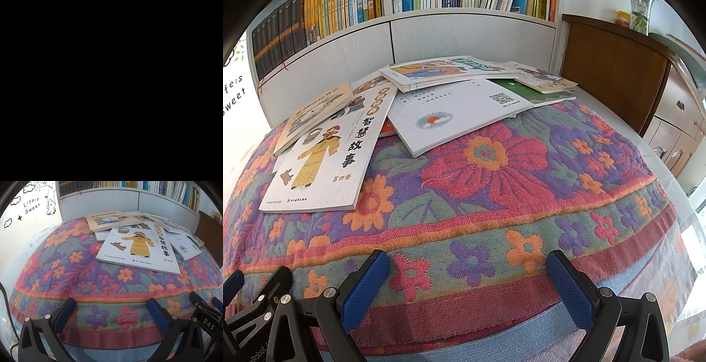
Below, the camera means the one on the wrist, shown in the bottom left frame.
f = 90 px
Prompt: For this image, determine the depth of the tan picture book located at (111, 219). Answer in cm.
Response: 25.8cm or so.

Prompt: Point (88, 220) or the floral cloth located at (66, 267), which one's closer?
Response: Closer: the floral cloth located at (66, 267)

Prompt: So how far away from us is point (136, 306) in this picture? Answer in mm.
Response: Approximately 101mm.

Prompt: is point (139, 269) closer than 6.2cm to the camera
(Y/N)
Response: N

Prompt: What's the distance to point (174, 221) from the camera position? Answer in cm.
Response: The depth is 37.8cm.

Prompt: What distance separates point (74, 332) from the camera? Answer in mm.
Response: 79mm from the camera.

